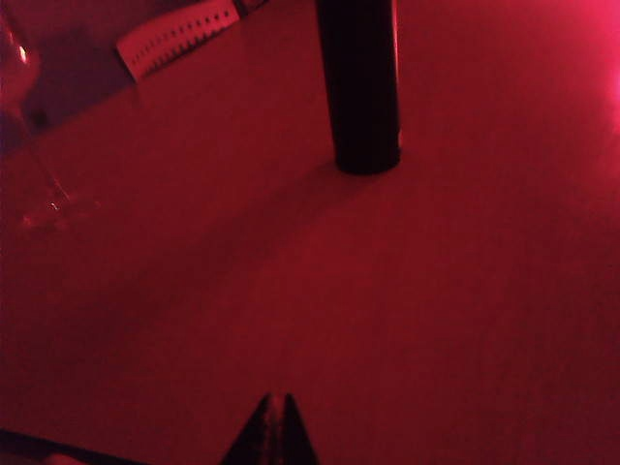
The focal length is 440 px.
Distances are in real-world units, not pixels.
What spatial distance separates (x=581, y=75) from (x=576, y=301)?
0.347 metres

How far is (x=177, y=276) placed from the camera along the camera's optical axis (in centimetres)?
33.2

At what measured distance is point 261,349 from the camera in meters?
0.259

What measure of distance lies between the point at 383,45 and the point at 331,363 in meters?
0.249

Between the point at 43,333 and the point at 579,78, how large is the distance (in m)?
0.554

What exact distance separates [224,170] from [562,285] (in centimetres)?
33.0

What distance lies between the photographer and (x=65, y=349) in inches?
11.52

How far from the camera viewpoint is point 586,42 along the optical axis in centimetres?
55.8

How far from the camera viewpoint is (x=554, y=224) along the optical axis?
0.297 meters

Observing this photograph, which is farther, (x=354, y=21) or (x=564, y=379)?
(x=354, y=21)

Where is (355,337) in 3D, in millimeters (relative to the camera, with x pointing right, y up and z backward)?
(23, -61, -253)

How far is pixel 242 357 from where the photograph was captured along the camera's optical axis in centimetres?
25.7

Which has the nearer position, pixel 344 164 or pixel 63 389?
pixel 63 389

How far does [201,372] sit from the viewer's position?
0.834ft

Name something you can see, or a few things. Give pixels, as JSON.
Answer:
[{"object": "thermos cup", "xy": [358, 83]}]

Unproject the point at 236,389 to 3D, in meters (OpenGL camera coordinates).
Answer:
(-0.043, -0.086, -0.239)

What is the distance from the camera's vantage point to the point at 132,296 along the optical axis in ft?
1.059
